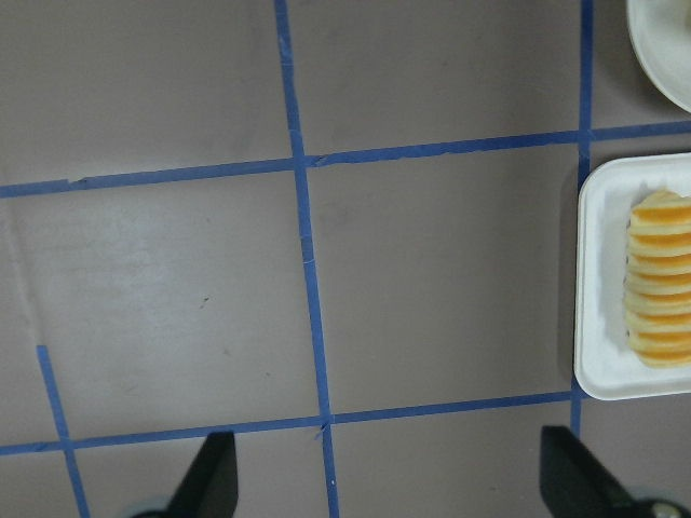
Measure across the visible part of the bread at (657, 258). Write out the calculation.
Actual span ≈ 15.0 cm
Opposite edges: (657, 192), (657, 366)
Span in pixels = 366 − 192 = 174 px
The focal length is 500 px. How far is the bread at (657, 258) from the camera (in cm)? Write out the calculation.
Depth = focal length × actual span / span in pixels = 500 × 15.0 / 174 = 43.1 cm
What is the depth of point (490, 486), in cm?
49.9
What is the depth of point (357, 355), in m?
0.459
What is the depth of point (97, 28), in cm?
38.4
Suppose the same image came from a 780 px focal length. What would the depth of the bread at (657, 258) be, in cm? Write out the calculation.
Depth = focal length × actual span / span in pixels = 780 × 15.0 / 174 = 67.2 cm
